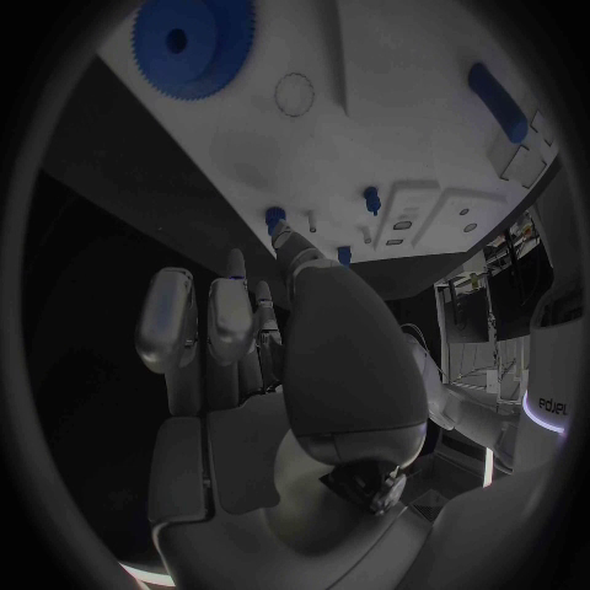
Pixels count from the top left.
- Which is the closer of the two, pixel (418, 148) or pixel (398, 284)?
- pixel (418, 148)
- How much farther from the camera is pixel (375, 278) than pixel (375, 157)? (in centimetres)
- about 27.5 cm
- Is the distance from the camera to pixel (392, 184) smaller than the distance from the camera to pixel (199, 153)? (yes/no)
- no
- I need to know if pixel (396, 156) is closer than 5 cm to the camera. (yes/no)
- no
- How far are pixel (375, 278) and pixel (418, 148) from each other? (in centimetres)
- about 31.8 cm
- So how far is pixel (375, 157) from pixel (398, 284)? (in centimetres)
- about 42.1 cm
